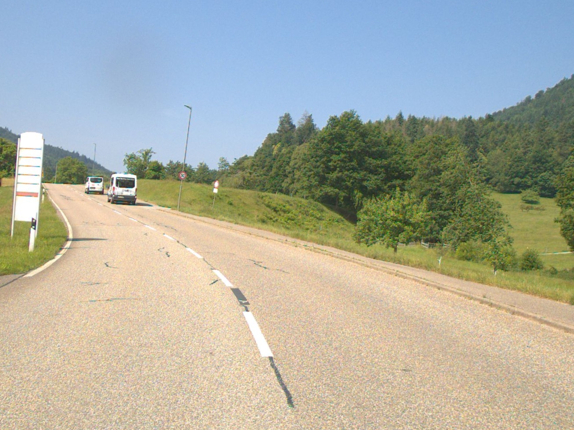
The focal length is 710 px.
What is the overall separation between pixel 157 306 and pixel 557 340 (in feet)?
18.2

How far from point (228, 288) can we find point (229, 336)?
4.52 meters

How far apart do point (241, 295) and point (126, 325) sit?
3.16 m

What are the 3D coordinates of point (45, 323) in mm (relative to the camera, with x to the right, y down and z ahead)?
(-3142, 1354, 9123)

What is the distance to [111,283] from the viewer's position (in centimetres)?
1356

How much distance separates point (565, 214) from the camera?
209 feet

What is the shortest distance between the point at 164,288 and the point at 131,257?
645 centimetres

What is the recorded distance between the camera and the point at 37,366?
21.7ft

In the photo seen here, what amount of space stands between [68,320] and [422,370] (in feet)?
15.9

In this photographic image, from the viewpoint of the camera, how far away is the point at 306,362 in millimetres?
7127

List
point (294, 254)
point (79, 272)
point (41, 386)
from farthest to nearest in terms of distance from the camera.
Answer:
point (294, 254) → point (79, 272) → point (41, 386)

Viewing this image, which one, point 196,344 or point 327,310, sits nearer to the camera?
point 196,344

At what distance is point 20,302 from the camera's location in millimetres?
10753

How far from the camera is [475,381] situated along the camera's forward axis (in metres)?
6.48

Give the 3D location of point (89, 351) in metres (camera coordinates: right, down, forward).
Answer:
(-2.08, 1.38, 7.40)

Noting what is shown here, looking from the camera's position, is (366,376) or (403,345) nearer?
(366,376)

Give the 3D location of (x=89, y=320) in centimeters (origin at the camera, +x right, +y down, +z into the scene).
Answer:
(-264, 134, 937)

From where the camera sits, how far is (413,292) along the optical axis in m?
13.1

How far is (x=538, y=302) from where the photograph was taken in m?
11.7

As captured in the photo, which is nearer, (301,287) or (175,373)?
(175,373)

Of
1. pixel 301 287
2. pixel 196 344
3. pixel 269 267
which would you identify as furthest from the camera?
pixel 269 267

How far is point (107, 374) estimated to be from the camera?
6433 millimetres

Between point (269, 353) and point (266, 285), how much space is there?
603 centimetres
